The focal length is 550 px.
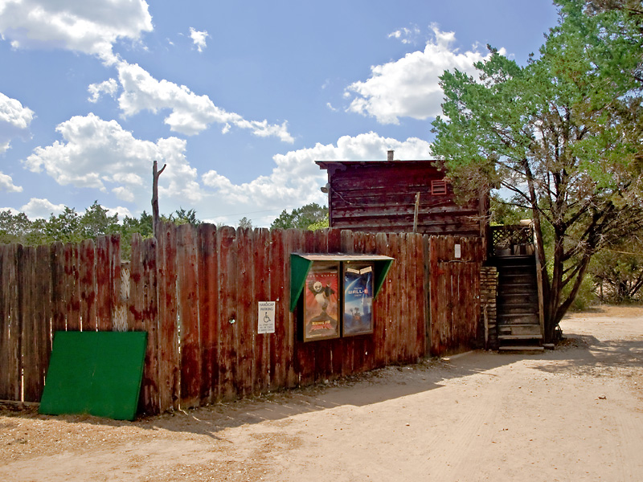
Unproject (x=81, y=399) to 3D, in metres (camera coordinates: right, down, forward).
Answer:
(-2.97, 1.97, 6.80)

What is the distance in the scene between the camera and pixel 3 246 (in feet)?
26.0

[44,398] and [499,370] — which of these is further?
[499,370]

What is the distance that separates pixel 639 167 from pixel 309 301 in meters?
6.36

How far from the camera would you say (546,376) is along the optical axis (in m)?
10.3

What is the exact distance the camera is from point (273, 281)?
8.26 metres

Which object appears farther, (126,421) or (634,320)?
(634,320)

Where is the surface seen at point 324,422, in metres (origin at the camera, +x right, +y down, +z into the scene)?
(0.03, 2.23, 6.72)

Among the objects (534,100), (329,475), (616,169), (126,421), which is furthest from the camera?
(534,100)

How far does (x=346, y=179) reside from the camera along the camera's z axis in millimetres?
19781

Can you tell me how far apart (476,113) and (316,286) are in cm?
801

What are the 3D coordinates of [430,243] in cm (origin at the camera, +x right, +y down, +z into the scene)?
(238, 4, 1201)

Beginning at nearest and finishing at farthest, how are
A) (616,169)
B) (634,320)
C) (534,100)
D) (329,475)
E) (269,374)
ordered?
(329,475), (269,374), (616,169), (534,100), (634,320)

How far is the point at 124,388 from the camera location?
6.66m

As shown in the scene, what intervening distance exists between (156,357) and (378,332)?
15.5 feet

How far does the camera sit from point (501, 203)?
15906 millimetres

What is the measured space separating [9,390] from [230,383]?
3.10 meters

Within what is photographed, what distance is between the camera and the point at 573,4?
12.1m

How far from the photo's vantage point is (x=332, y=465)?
17.1 feet

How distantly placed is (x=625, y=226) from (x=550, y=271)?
10.0 m

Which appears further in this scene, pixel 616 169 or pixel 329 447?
pixel 616 169

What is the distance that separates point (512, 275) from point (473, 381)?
6.83 meters

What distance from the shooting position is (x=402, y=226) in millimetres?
19141
